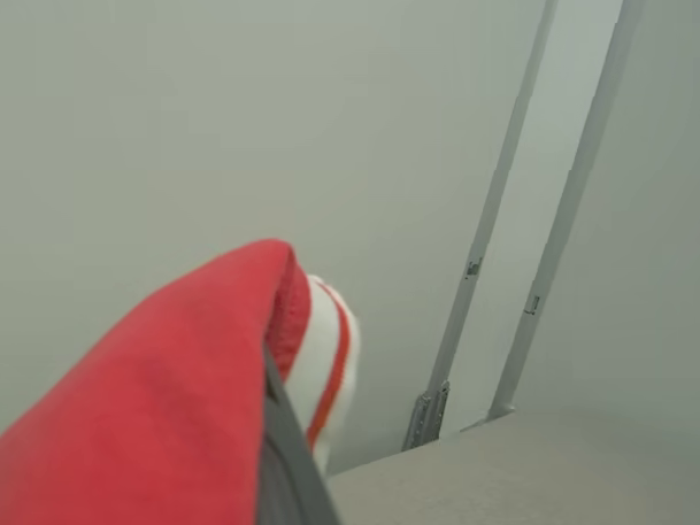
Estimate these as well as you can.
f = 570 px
(1) Of point (22, 99) and point (427, 423), which one is farther from the camera?
[A] point (22, 99)
[B] point (427, 423)
Solution: B
(2) What's the straight distance from point (386, 342) over to point (22, 99)?
[A] 691 millimetres
[B] 433 millimetres
Solution: A
(3) Find the depth of point (246, 138).
[A] 621 millimetres
[B] 2678 millimetres
[C] 1290 millimetres
Solution: A
(4) Distance from camera: which is greater, point (386, 342) or point (282, 76)?
[A] point (386, 342)
[B] point (282, 76)
Solution: A
(5) Which of these is closer to the viewer: point (104, 230) or point (610, 180)?
[A] point (104, 230)
[B] point (610, 180)
Solution: A
(6) How far does point (282, 76) sit from point (104, 230)?
[A] 561 millimetres
[B] 262 millimetres
Solution: B
(7) I want to know how far point (246, 138) is from point (610, 180).
[A] 332 millimetres
[B] 594 millimetres
[C] 1064 millimetres
Solution: B
